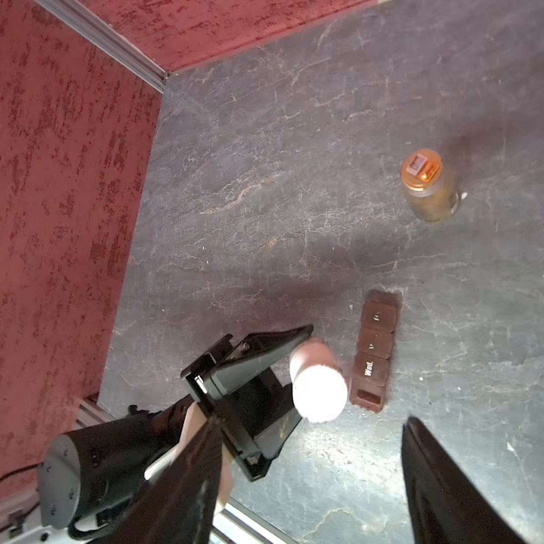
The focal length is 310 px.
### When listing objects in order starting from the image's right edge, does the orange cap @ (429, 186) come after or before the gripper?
Before.

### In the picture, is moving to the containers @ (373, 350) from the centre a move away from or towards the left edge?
Away from.

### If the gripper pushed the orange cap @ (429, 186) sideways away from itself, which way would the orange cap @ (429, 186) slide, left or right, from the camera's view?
Right.

